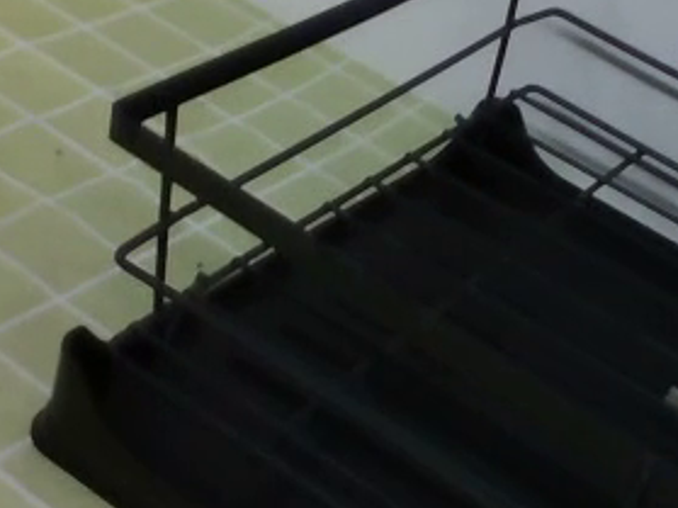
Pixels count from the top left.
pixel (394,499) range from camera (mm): 505
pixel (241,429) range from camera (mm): 514
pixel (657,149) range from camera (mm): 676
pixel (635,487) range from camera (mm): 372
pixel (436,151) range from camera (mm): 688
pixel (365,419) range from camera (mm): 513
